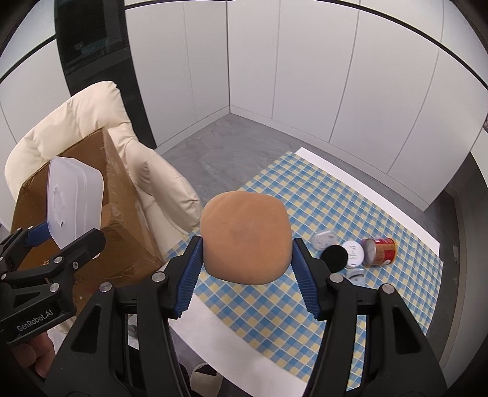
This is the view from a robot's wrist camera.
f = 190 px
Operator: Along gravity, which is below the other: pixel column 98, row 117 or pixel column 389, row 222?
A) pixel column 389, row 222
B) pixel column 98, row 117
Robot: A
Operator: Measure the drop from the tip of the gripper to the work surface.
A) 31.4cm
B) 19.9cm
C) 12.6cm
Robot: B
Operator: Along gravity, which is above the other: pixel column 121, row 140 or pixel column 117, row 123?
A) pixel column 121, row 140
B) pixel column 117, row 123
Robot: B
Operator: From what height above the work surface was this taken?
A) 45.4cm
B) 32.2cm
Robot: B
